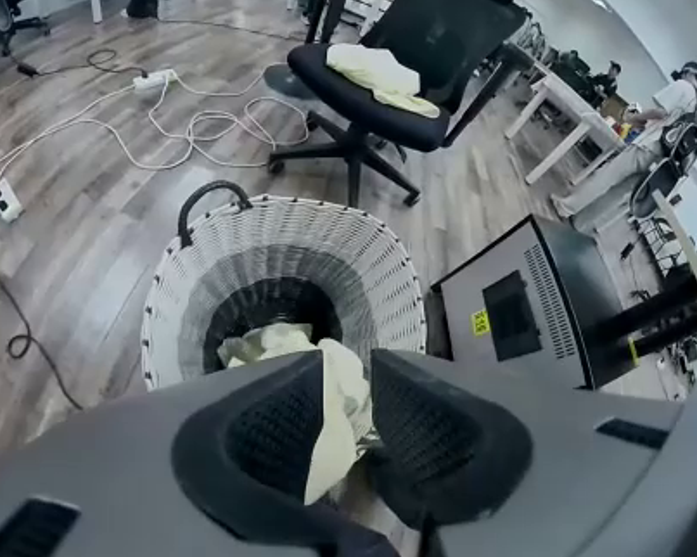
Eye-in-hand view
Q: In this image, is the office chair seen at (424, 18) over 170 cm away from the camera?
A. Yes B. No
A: B.
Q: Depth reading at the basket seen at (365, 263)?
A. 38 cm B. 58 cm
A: B.
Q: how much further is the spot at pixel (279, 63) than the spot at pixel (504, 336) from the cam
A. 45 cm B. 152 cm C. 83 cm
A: C.
